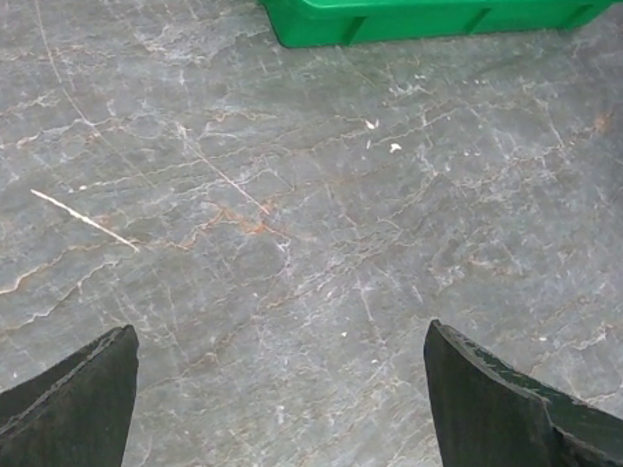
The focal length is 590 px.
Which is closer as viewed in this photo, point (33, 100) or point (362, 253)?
point (33, 100)

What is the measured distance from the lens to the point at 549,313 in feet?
1.475

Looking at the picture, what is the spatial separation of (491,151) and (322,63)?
155 millimetres

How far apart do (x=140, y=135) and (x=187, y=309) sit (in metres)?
0.118

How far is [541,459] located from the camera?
3.31 inches

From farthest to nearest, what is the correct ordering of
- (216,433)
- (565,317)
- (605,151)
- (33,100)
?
(605,151), (565,317), (33,100), (216,433)

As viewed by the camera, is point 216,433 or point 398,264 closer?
point 216,433

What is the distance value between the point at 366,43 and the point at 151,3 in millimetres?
169

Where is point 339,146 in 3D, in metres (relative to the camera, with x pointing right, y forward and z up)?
(0.019, 0.434, 0.063)

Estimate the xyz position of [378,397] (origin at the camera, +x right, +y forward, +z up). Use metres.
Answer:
(0.042, 0.370, -0.104)

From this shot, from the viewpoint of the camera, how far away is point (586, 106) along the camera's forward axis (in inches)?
22.03

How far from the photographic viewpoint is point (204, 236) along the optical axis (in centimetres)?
36.7

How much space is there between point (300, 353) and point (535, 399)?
0.896 ft

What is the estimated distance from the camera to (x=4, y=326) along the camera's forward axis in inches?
12.01

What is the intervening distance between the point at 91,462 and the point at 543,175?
469mm

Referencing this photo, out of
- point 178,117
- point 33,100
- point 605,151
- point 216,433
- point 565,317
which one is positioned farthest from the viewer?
point 605,151

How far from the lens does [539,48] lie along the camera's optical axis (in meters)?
0.565

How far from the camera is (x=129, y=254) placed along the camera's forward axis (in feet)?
1.134

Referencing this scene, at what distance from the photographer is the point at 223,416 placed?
1.082 feet

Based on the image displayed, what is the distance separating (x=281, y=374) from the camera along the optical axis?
0.352 meters

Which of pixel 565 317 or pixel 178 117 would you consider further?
pixel 565 317

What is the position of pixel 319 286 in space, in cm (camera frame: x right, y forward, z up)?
(0.5, 38.5, -3.5)

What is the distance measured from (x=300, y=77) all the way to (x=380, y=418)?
0.249 metres
